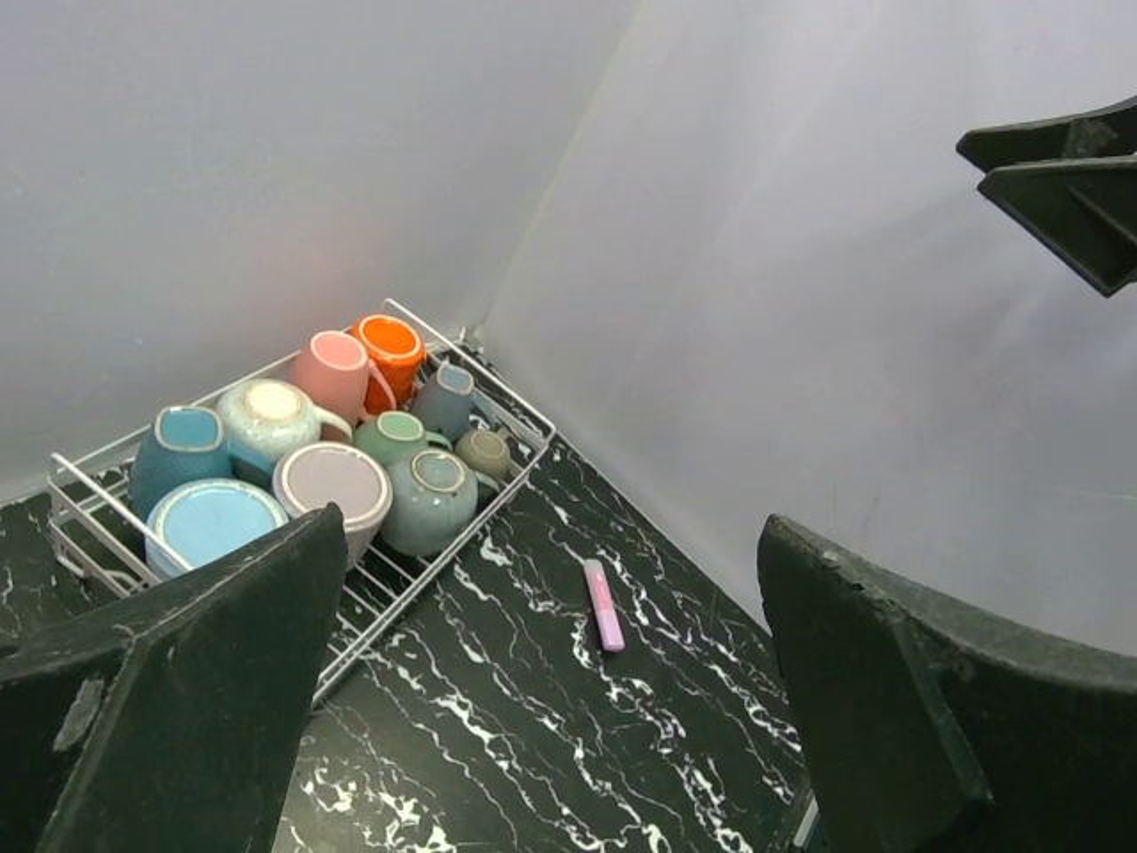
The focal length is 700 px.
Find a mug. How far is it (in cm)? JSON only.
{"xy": [333, 368], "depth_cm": 68.0}
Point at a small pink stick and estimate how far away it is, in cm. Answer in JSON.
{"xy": [594, 573], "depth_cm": 83.1}
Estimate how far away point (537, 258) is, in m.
0.999
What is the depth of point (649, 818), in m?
0.659
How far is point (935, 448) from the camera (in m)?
0.742
